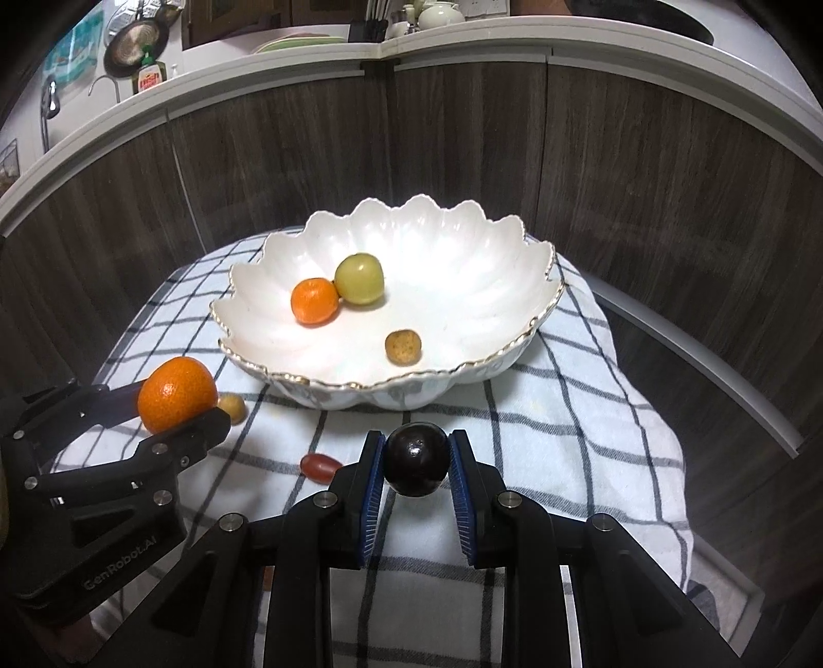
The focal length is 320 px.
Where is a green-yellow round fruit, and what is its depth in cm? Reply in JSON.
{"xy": [358, 277], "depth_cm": 26.8}
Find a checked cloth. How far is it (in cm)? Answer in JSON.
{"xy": [570, 434], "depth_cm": 18.4}
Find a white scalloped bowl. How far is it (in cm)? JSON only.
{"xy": [467, 281], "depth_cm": 31.0}
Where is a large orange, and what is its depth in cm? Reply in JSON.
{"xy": [181, 390], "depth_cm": 11.5}
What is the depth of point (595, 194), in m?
0.344
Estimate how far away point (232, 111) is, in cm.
36.2
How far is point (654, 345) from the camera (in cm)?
37.3
